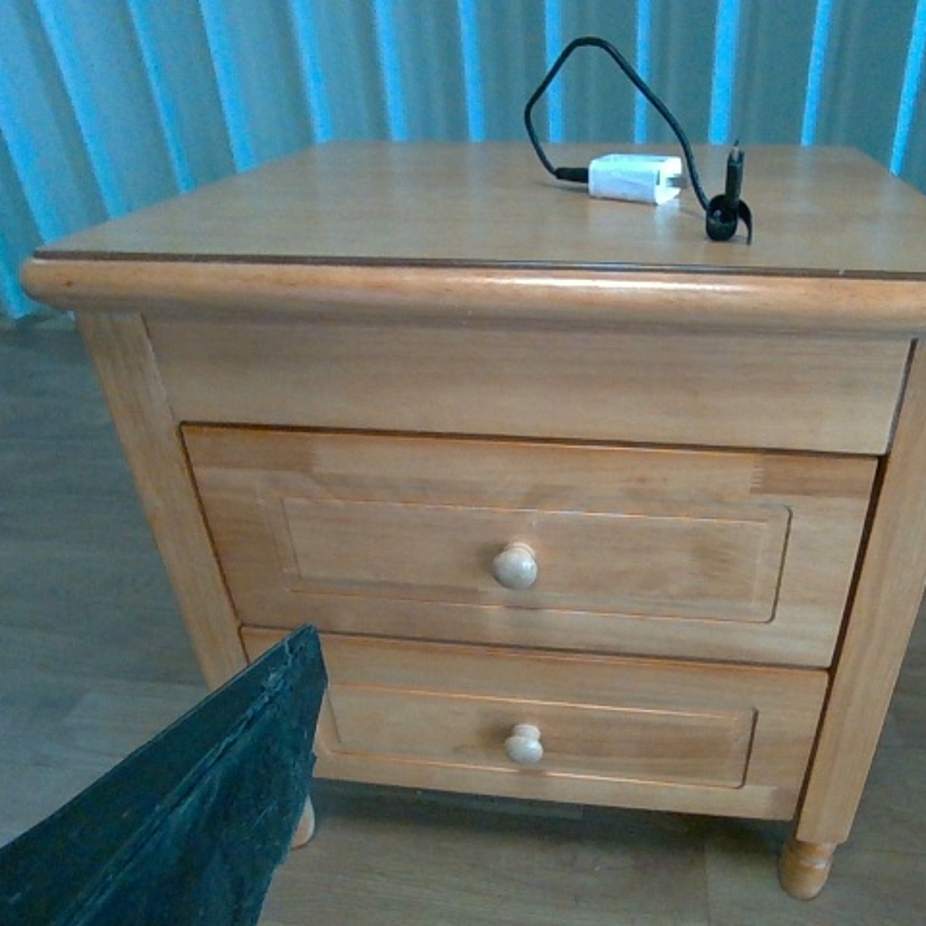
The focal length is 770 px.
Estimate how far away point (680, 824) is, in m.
0.666
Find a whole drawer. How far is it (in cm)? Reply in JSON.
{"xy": [708, 554], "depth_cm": 43.8}
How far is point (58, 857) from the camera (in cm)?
6.1
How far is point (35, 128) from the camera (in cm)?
151.8
